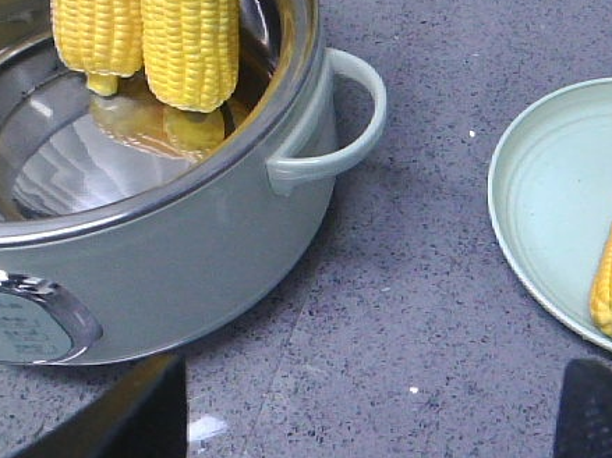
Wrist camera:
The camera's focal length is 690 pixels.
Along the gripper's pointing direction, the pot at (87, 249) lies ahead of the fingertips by 14.2 cm.
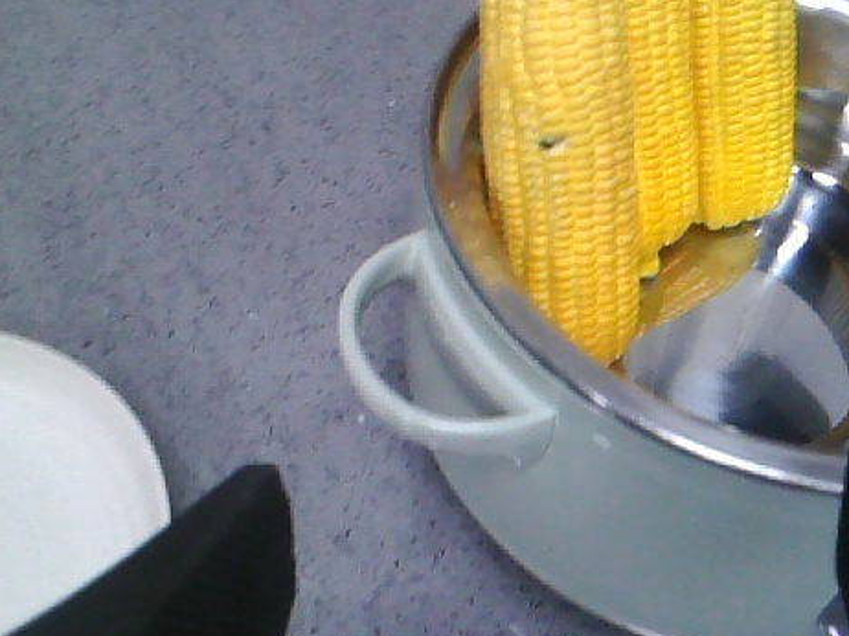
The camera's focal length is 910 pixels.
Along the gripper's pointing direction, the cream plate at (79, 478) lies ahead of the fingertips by 17.7 cm.
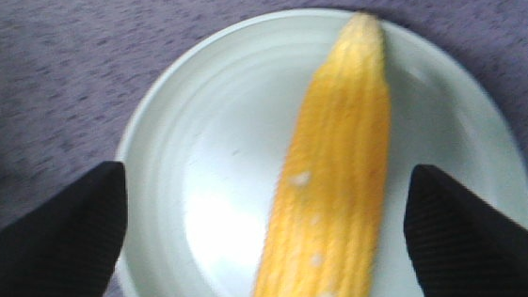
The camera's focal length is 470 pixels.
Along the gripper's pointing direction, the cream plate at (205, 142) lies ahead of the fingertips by 11.7 cm.
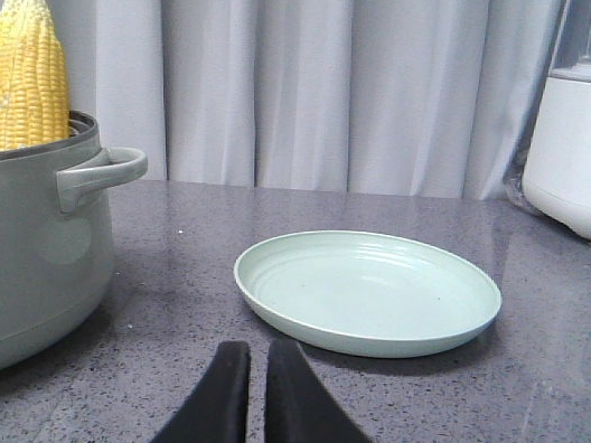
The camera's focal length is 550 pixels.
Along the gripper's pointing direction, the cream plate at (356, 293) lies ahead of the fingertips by 29.8 cm.
